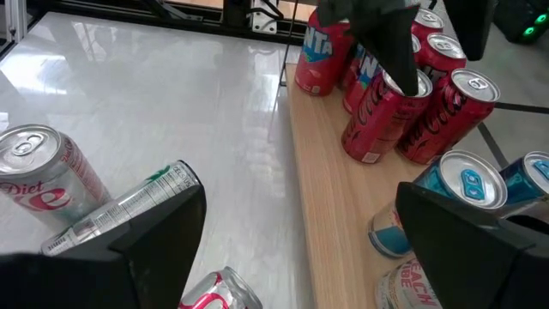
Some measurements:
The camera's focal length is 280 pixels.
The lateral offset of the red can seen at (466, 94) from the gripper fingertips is 19.6 centimeters to the right.
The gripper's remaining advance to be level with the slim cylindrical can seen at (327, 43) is 29.5 centimeters.
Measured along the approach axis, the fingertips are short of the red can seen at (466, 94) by 20.3 centimeters.
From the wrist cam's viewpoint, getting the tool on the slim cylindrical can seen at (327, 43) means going up.
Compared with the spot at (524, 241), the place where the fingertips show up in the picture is higher.
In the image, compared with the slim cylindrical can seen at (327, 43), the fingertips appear lower.
